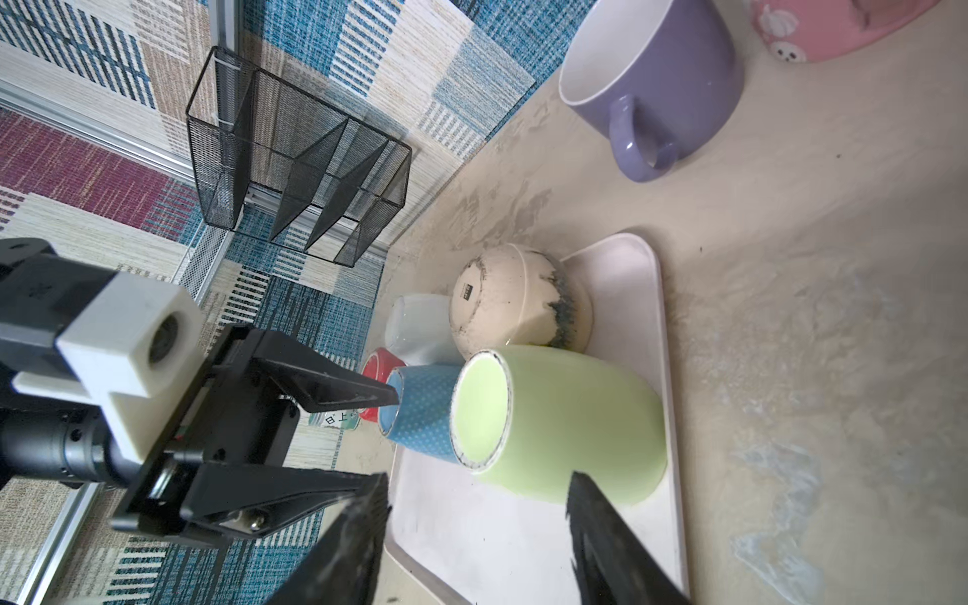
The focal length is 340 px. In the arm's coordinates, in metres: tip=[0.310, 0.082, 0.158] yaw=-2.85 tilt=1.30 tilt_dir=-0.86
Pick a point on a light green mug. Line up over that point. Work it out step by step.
Light green mug: pixel (565, 419)
Going straight down, the gripper lands at: (734, 521)
Error right in the image ≈ -0.030 m
Error up in the image ≈ 0.039 m
Image right, in the arm's axes = (cos(yaw), sin(yaw)) = (cos(-2.85), sin(-2.85)) = (-0.958, -0.287)
Image up, in the arm's axes = (-sin(yaw), cos(yaw)) = (0.287, -0.958)
Move = error right × image right + error up × image up = -0.030 × (-0.958, -0.287) + 0.039 × (0.287, -0.958) = (0.040, -0.029) m
New position = tip + move = (0.310, 0.082) + (0.040, -0.029) = (0.350, 0.053) m
Length of the move = √(0.040² + (-0.029)²) = 0.049 m
Lined up to begin with (within 0.02 m)? 0.049 ≥ 0.02, so no
